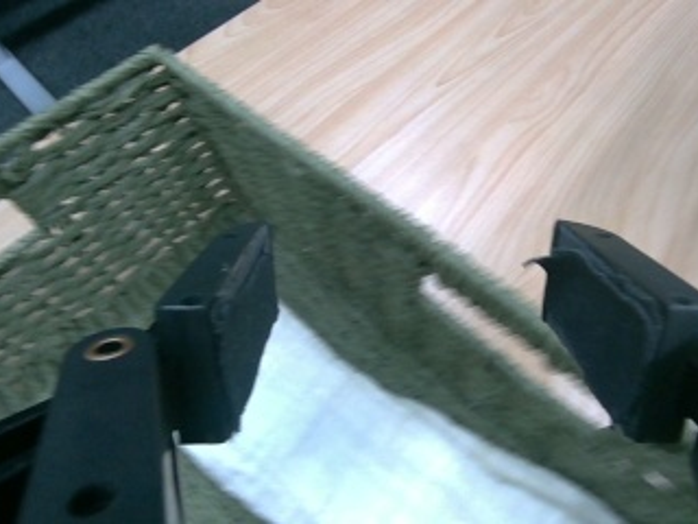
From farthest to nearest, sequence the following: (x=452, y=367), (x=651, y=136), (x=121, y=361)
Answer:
(x=651, y=136) → (x=452, y=367) → (x=121, y=361)

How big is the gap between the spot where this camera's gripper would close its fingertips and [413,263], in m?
0.055

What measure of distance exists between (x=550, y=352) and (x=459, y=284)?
0.112 feet

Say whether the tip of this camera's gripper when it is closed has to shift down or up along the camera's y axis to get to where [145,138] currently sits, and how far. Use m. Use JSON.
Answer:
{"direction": "up", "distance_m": 0.061}

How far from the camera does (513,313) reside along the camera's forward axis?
13.9cm

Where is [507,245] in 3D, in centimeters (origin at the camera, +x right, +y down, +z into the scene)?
(9.7, -1.0, 28.4)

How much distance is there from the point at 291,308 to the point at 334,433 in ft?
0.238

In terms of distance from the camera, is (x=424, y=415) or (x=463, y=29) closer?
(x=424, y=415)

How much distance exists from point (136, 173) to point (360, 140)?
0.497ft

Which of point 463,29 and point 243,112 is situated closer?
point 243,112

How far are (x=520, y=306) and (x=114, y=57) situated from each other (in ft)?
5.150

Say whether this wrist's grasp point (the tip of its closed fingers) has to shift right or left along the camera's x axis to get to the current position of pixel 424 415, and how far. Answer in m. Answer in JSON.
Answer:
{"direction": "right", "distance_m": 0.022}

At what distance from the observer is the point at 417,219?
11.71 inches

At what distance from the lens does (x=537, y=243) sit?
0.929 feet

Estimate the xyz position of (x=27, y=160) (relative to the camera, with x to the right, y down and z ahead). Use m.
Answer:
(-0.134, -0.043, 0.206)

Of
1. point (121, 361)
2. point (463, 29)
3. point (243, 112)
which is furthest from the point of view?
point (463, 29)

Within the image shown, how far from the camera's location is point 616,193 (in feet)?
0.972

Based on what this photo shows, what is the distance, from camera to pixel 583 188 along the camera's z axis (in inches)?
11.81

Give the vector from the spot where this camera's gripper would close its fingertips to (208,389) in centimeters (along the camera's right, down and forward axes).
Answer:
(-3.9, 1.8, -3.4)

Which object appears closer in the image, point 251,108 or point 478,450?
point 478,450

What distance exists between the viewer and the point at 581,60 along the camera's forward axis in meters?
0.358

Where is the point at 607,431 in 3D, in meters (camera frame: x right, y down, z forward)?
(0.085, 0.056, 0.150)

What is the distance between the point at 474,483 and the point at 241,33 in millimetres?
375

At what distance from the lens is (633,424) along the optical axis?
0.078m

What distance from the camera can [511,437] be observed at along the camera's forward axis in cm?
22.6

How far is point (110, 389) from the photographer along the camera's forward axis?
65mm

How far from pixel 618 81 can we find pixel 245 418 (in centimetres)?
34.9
